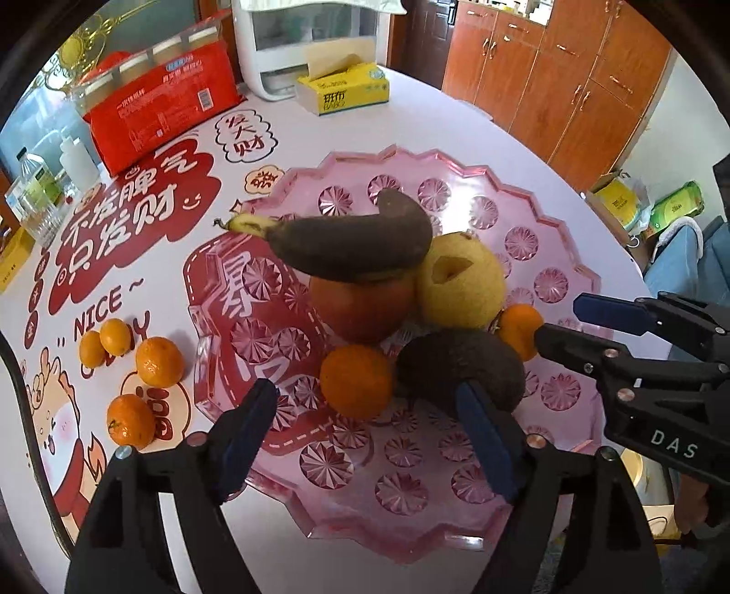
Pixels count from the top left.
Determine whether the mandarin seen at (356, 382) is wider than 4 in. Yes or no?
No
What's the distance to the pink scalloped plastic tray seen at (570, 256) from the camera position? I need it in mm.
173
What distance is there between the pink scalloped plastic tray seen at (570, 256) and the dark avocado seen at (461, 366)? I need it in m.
0.134
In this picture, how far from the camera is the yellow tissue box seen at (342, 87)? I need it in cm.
32.8
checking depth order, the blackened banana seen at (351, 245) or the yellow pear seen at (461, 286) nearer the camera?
blackened banana
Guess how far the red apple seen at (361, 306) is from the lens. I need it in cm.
15.8
